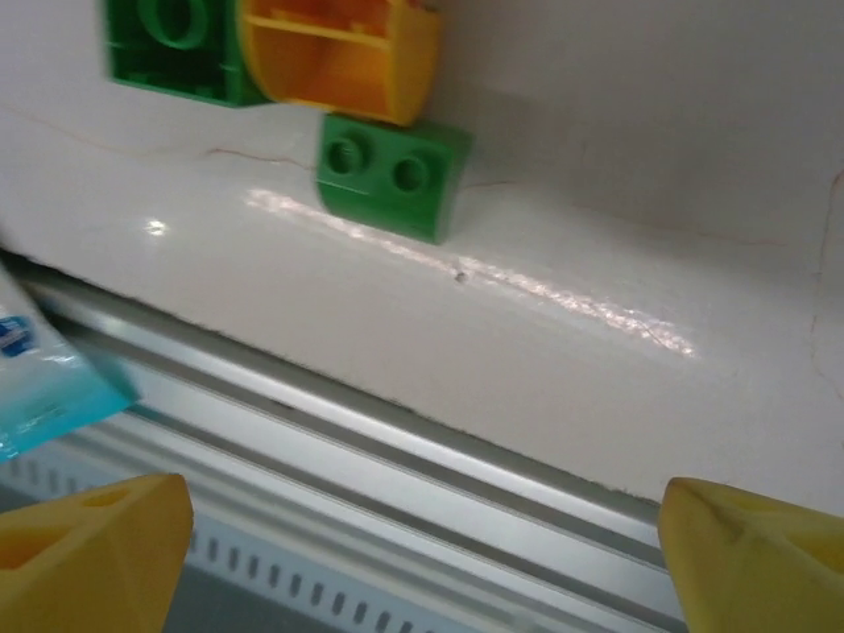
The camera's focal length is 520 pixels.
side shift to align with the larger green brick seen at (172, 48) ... 55 millimeters to the left
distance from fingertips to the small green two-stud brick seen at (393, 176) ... 70 millimeters
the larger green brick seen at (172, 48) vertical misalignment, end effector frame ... 74 millimeters up
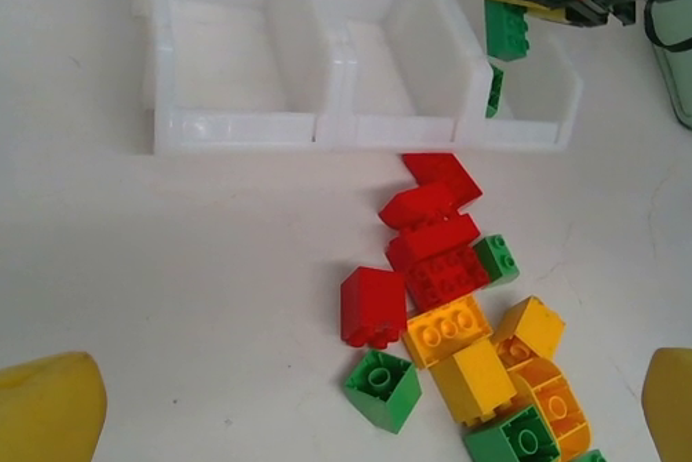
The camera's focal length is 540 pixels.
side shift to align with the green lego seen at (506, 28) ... 112 millimeters to the right
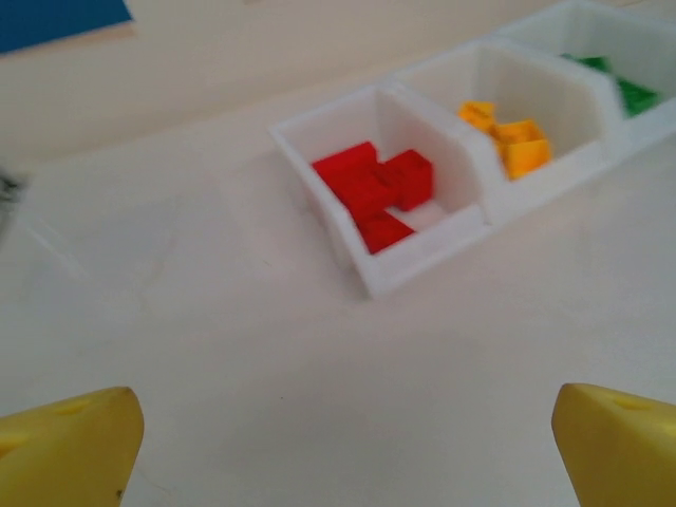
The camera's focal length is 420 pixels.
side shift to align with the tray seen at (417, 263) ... 52 millimeters to the right
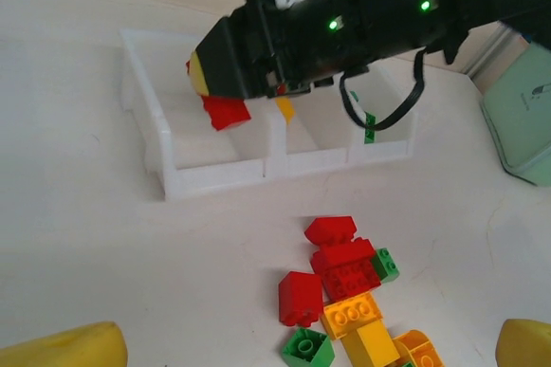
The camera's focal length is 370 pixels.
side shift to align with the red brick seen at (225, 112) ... 73 millimeters to the left
